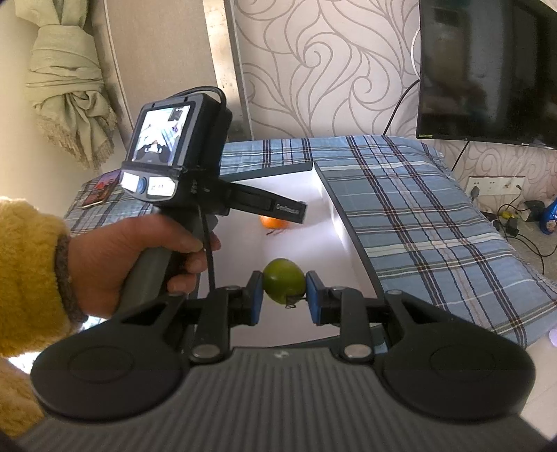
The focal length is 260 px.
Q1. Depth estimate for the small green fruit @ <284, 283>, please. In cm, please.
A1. 13.3 cm

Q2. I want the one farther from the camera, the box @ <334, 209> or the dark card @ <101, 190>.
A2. the dark card

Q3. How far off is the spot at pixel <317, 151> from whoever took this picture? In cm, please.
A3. 53.4 cm

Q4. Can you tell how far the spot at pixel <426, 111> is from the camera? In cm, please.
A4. 55.5 cm

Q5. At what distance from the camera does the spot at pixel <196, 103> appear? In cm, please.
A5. 14.9 cm

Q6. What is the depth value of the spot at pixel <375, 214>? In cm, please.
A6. 36.0 cm

